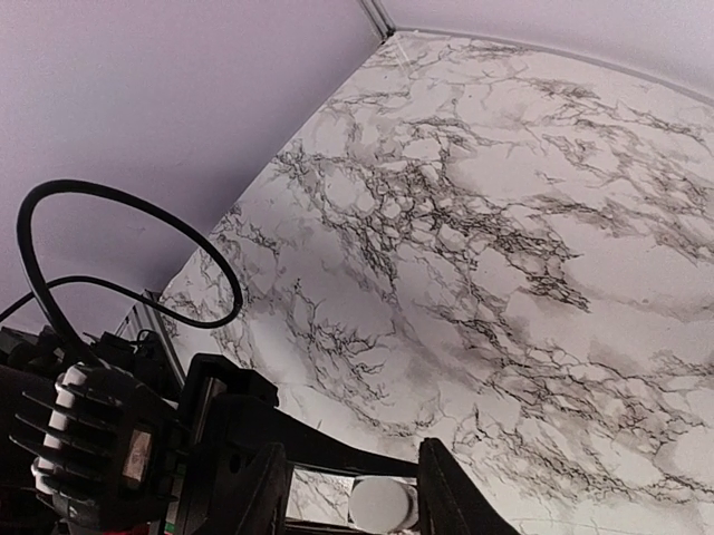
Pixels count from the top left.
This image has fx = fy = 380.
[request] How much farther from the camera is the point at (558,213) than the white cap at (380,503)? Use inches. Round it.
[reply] 11 inches.
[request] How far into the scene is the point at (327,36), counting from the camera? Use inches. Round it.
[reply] 26 inches.
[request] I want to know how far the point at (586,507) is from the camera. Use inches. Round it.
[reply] 9 inches.
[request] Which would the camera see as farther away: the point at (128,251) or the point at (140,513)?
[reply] The point at (128,251).
